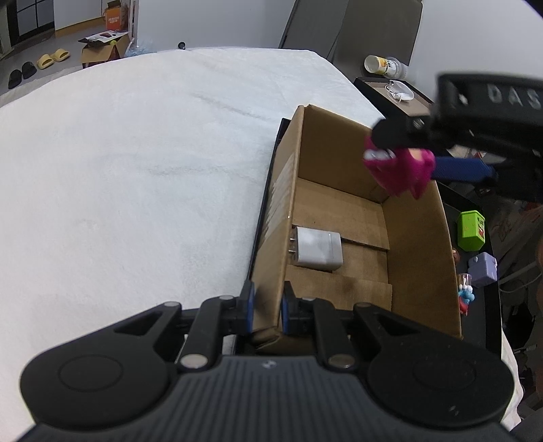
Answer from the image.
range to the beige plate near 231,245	not in this picture
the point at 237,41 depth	47 inches
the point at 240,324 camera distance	4 inches
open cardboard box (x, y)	417,245
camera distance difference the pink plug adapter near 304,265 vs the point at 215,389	not found
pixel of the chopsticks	not in the image
